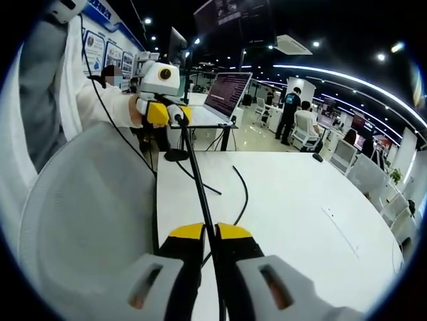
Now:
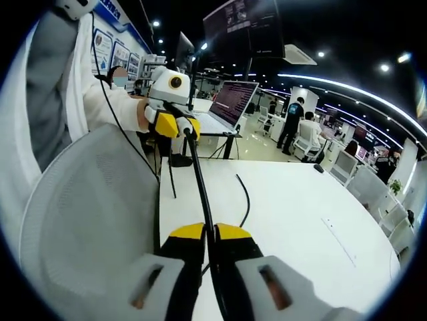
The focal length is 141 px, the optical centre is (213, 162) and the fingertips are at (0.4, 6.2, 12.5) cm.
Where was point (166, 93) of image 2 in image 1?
[156, 86]
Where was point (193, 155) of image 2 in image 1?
[188, 147]
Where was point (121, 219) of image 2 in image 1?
[119, 216]
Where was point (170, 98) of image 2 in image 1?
[161, 90]
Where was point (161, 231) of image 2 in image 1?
[159, 229]
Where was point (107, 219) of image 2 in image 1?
[104, 217]
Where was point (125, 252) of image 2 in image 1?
[124, 250]
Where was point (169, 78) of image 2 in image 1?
[159, 70]
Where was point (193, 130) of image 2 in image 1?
[184, 116]
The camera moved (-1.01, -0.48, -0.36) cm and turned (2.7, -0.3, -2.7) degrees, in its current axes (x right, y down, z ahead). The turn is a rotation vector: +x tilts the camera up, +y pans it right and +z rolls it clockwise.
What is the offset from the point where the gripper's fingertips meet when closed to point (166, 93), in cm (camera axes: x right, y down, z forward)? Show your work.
Match in image 1: (156, 86)
Lens distortion: too large to triangulate
Depth ≈ 23.0 cm
Right of the camera ≈ -8.8 cm
Down from the camera ≈ -12.6 cm
Offset = (right, down, depth) − fingertips = (-8.8, -12.6, 23.0) − (0.4, 6.2, 12.5) = (-9.2, -18.8, 10.5) cm
Would closing now pinch that exact spot? no
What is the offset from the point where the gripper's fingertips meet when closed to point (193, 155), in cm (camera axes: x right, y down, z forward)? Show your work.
Match in image 1: (188, 147)
Lens distortion: small
Corrected for the turn = (188, 147) rotated by (-2.7, 0.3, 2.7) degrees = (189, 153)
Shift in x = 189 − 193 = -4 px, too small to triangulate
Depth ≈ 14.8 cm
Right of the camera = (x − centre x) × depth ÷ focal length = (193 − 213) × 14.8 ÷ 141 = -2.1 cm
Down from the camera = (y − centre y) × depth ÷ focal length = (155 − 162) × 14.8 ÷ 141 = -0.7 cm
Offset = (right, down, depth) − fingertips = (-2.1, -0.7, 14.8) − (0.4, 6.2, 12.5) = (-2.5, -6.9, 2.3) cm
Would closing now pinch that exact spot? no
